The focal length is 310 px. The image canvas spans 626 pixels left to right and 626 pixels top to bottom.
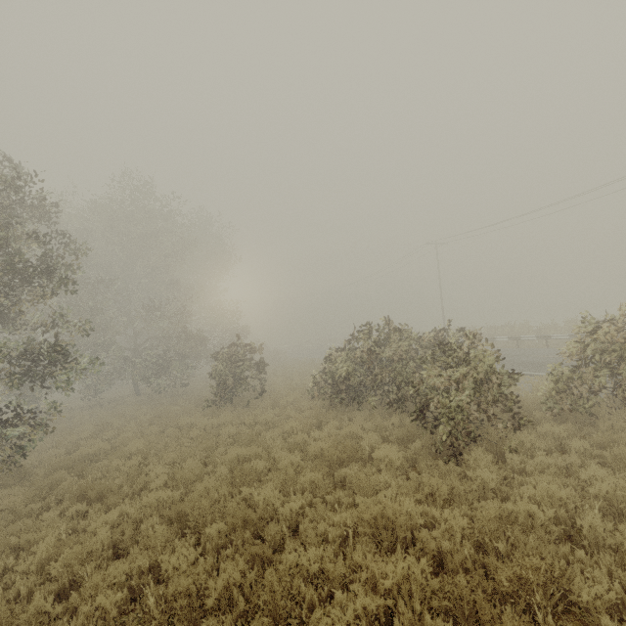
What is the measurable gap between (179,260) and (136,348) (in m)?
7.48

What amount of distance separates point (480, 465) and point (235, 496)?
507 centimetres

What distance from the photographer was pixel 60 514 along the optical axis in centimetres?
750

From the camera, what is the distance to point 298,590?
4.07 meters

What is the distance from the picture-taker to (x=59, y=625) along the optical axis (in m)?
3.98

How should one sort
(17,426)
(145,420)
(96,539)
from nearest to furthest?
(96,539)
(17,426)
(145,420)

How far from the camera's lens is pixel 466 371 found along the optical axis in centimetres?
757

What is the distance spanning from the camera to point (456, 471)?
6488 mm

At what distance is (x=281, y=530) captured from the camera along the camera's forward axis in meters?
5.73

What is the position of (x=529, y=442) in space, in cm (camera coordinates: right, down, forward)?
(492, 294, 711)

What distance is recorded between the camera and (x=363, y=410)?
11992 mm

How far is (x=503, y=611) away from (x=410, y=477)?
10.3 ft

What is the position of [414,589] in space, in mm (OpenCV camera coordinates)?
(1237, 3376, 3824)

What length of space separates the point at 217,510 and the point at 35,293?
7.82 metres

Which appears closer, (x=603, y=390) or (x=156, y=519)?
(x=156, y=519)

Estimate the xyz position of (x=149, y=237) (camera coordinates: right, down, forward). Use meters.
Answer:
(-12.16, -5.63, 23.23)

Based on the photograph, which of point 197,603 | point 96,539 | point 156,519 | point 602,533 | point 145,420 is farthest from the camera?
point 145,420

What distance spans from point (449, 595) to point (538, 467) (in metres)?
4.02

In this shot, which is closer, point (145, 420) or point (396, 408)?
point (396, 408)

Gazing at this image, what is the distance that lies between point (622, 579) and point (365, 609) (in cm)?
298

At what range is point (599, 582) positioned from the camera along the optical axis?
361 cm
